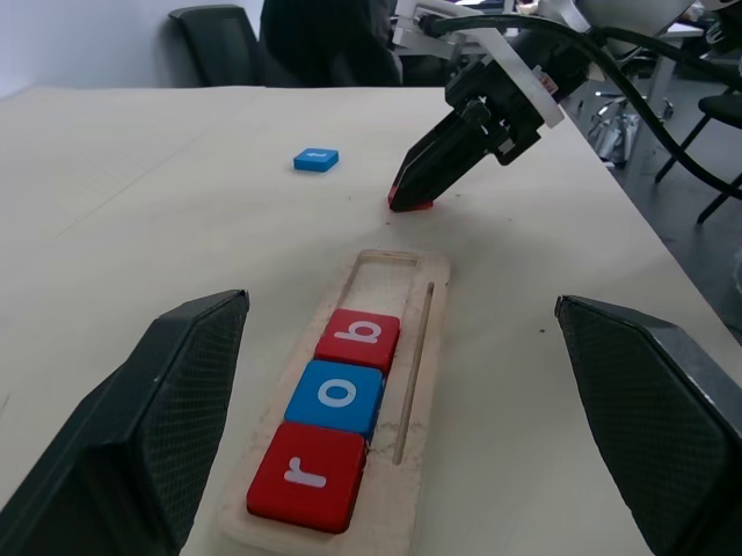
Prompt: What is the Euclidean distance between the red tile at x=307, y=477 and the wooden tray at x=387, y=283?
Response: Around 11.9 centimetres.

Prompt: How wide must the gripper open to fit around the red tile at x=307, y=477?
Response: It measures about 3.0 centimetres.

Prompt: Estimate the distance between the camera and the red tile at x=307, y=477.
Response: I'd estimate 13.3 centimetres.

